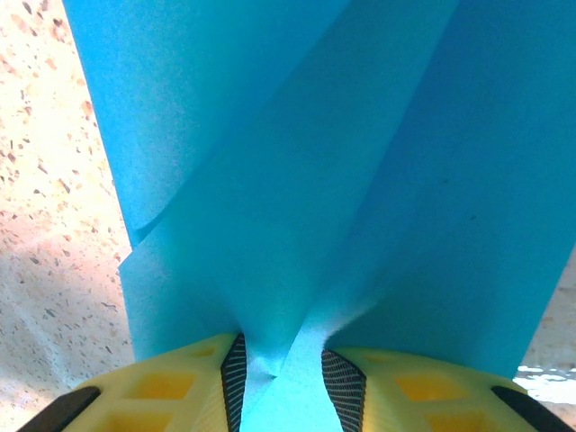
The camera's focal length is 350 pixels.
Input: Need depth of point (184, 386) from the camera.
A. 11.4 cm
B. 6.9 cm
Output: B
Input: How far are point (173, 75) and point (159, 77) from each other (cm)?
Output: 0.4 cm
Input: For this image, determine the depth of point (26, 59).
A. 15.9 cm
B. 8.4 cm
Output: B
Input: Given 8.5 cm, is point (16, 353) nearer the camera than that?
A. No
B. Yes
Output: A
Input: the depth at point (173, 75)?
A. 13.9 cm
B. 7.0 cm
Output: B
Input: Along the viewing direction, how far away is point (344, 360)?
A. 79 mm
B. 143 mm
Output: A
